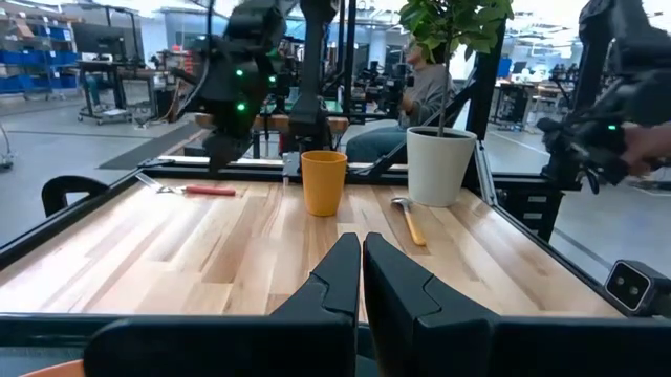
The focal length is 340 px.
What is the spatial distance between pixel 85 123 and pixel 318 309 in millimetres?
6302

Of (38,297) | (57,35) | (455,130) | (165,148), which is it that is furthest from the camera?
(57,35)

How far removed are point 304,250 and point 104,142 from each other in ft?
15.369

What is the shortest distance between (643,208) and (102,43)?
22.862 ft

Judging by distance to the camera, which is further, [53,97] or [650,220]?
[53,97]

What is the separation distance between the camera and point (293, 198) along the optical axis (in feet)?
2.215

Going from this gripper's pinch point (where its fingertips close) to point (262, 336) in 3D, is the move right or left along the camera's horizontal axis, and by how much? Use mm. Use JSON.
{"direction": "left", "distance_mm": 18}

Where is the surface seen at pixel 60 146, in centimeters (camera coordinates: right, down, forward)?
(-323.8, -52.9, 391.8)

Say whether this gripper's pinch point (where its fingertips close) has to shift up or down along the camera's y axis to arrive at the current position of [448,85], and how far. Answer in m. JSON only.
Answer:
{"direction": "up", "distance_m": 0.220}

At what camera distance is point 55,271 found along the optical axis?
0.408 metres

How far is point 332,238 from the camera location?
0.530m

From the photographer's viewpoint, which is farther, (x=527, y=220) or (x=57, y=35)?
(x=57, y=35)

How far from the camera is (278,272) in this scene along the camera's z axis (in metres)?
0.437

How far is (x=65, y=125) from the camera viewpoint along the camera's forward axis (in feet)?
15.950

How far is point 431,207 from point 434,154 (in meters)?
0.107

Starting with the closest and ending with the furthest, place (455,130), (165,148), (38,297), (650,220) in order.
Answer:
1. (38,297)
2. (455,130)
3. (650,220)
4. (165,148)

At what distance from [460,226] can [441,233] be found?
4.9 centimetres

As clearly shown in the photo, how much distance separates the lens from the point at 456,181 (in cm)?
66.3

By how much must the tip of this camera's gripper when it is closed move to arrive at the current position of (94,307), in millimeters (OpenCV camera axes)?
(-267, 104, 246)

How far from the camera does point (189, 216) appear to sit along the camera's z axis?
0.572 m

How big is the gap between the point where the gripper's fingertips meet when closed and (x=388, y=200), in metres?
0.589

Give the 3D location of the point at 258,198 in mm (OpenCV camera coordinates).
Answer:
(-155, 14, 665)

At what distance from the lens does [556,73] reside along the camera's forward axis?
4.776 metres

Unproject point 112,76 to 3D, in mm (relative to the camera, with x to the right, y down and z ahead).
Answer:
(-3419, -1741, 5106)

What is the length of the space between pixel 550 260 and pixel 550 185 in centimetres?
35.3

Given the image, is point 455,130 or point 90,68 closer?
point 455,130

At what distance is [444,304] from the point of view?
0.062 m
